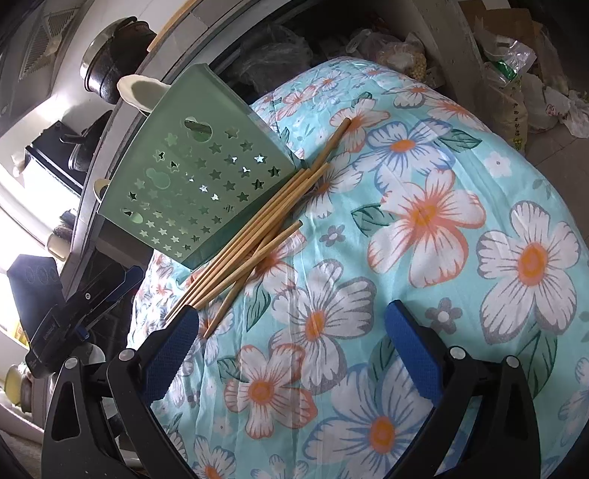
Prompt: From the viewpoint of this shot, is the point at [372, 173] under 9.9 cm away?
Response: Nope.

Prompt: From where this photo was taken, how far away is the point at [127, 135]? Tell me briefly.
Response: Close to 40.4 cm.

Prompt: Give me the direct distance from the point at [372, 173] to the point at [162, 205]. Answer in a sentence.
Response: I get 18.5 cm.

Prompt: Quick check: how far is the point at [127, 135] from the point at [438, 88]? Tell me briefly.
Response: Close to 79.0 cm.

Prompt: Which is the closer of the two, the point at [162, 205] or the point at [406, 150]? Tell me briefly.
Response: The point at [406, 150], it seems.

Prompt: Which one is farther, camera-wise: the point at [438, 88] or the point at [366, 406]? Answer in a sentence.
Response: The farther one is the point at [438, 88].

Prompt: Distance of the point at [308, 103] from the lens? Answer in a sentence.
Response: It's roughly 26.4 cm from the lens.

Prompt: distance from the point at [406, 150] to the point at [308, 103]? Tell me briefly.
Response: Close to 18.2 cm.

